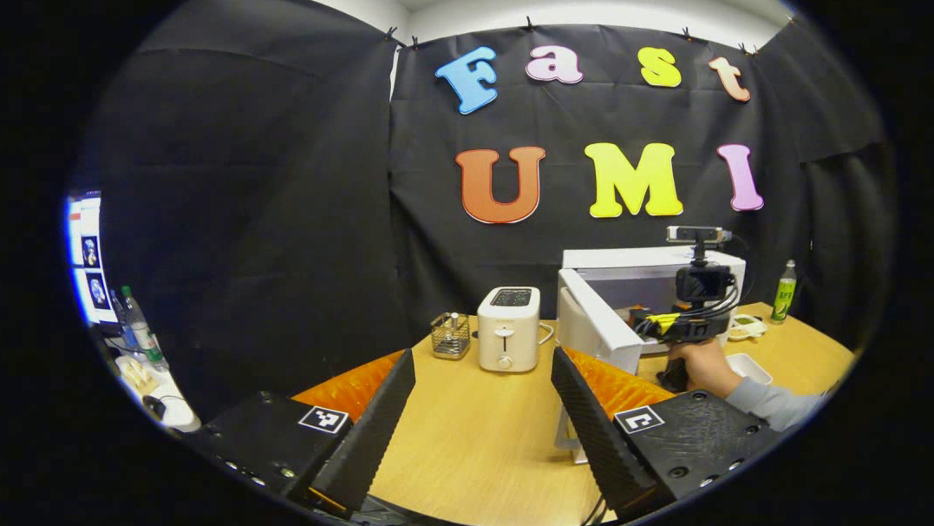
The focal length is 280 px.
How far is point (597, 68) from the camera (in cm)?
83.2
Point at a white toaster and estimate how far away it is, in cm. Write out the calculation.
Location: (507, 313)
Endpoints: (478, 329), (538, 329)
Apparent span = 538 − 478 = 60 px
Actual span ≈ 11.1 cm
Depth = focal length × actual span ÷ apparent span = 280 × 11.1 ÷ 60 = 51.8 cm
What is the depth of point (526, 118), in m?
0.906
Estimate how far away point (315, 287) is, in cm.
69.0
